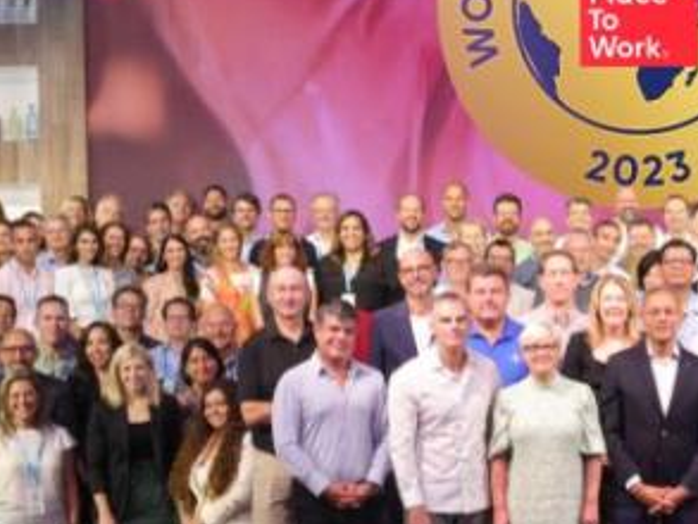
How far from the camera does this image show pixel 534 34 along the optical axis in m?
13.4

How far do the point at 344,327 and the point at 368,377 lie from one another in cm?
21

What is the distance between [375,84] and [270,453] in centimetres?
548

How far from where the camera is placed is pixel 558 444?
24.1 ft

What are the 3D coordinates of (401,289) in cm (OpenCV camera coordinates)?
(24, 13, 1001)

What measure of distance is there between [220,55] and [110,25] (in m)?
0.67

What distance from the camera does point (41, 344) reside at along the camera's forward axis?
9.19 metres

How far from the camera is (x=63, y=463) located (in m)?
8.60

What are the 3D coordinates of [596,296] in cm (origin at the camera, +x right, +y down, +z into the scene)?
(88, 12, 769)

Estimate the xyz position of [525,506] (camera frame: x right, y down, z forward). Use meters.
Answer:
(0.60, 0.84, 7.41)

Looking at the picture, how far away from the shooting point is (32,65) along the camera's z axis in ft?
44.3

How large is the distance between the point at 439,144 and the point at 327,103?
72 centimetres

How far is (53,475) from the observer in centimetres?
855

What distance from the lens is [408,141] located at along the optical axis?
1354 cm

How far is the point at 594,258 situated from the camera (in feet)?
32.4

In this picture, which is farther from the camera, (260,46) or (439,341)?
(260,46)

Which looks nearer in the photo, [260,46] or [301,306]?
[301,306]

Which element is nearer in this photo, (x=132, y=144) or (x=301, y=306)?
(x=301, y=306)

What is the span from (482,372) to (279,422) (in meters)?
0.75

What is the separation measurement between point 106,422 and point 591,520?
2.12 m

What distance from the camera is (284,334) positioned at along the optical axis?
8.36 m
